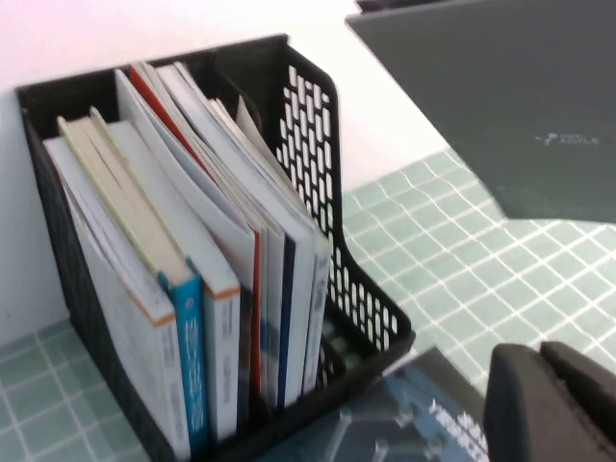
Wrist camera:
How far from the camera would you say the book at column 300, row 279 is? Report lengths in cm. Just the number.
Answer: 36.8
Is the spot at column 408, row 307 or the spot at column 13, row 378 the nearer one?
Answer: spot at column 13, row 378
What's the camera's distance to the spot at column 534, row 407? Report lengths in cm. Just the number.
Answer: 8.9
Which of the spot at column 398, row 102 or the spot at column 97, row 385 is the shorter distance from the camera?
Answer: spot at column 97, row 385
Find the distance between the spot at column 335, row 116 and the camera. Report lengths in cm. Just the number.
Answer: 55.5
